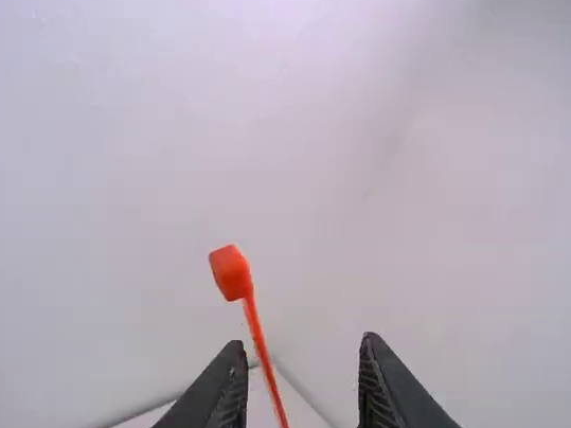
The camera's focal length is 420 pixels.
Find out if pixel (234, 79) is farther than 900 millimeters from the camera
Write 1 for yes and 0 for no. 0
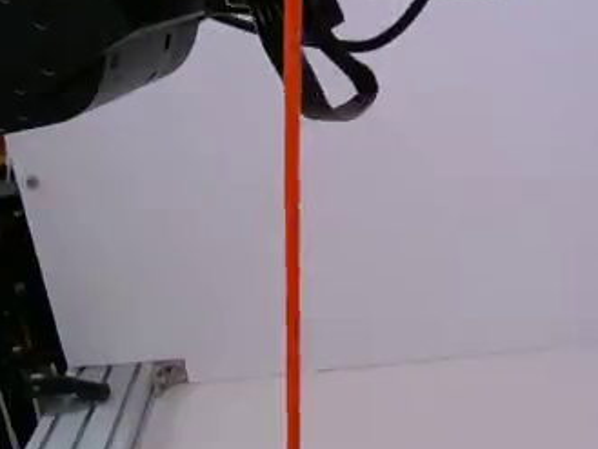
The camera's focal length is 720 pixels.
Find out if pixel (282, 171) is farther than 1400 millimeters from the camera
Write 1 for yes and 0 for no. 0
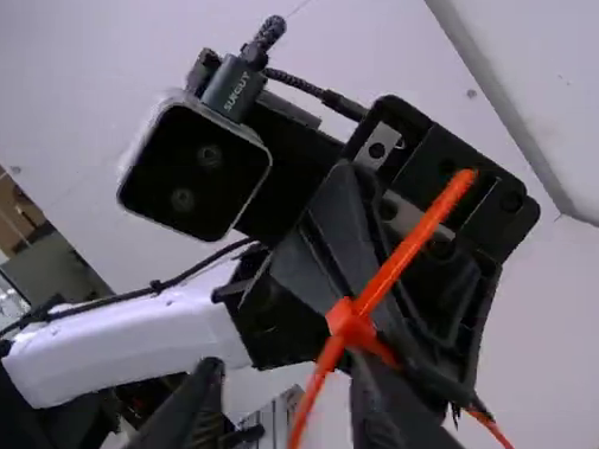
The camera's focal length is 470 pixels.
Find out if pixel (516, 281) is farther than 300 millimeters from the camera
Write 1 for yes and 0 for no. 1
